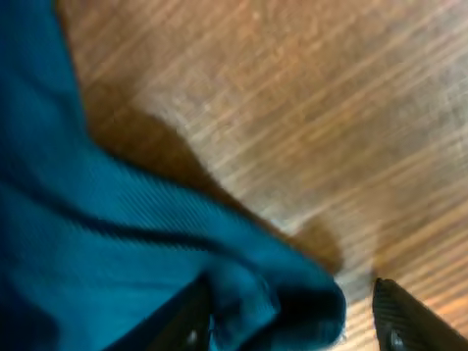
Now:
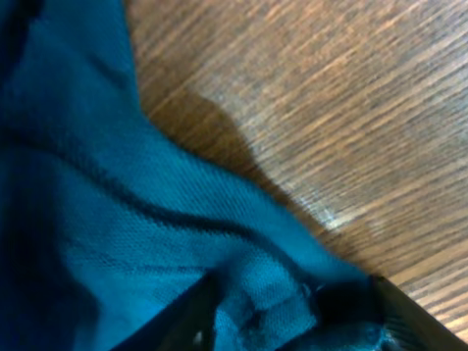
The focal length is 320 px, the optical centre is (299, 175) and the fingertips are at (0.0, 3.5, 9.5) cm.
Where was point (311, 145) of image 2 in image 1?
[254, 158]
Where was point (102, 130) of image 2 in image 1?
[44, 148]
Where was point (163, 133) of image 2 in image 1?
[109, 151]
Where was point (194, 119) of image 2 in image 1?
[140, 136]
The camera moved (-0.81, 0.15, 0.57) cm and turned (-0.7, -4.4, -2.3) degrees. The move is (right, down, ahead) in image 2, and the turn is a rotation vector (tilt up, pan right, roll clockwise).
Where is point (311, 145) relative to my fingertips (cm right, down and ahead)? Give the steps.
Same point in image 1: (254, 158)
Lens distortion: small
Corrected for the turn = (254, 158) rotated by (0.7, 4.4, 2.3) degrees = (280, 153)
Shift in x = 280 - 311 = -31 px
Pixels from centre = 280 - 299 = -19 px
Depth = (focal length · move right - pixels from centre · move ahead) / shift = (320 · (-0.81) - (-19) · 0.57) / (-31) = (-259.2 - (-10.83)) / (-31) = -248.37 / (-31) = 8.0 cm
Right of the camera = (x - centre x) · depth / focal length = (311 - 299) · 8.0 / 320 = 0.3 cm
Down from the camera = (y - centre y) · depth / focal length = (145 - 175) · 8.0 / 320 = -0.8 cm
Offset = (right, down, depth) - fingertips = (0.3, -0.8, 8.0) - (0.0, 3.5, 9.5) = (0.3, -4.3, -1.5) cm
Between the fingers? no
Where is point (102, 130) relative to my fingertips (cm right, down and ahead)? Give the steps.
Same point in image 1: (44, 148)
Lens distortion: small
Corrected for the turn = (44, 148) rotated by (0.7, 4.4, 2.3) degrees = (83, 136)
Shift in x = 83 - 102 = -19 px
Pixels from centre = 83 - 299 = -216 px
Depth = (focal length · move right - pixels from centre · move ahead) / shift = (320 · (-0.81) - (-216) · 0.57) / (-19) = (-259.2 - (-123.12)) / (-19) = -136.08 / (-19) = 7.2 cm
Right of the camera = (x - centre x) · depth / focal length = (102 - 299) · 7.2 / 320 = -4.4 cm
Down from the camera = (y - centre y) · depth / focal length = (130 - 175) · 7.2 / 320 = -1.0 cm
Offset = (right, down, depth) - fingertips = (-4.4, -1.0, 7.2) - (0.0, 3.5, 9.5) = (-4.4, -4.5, -2.3) cm
Between the fingers? no
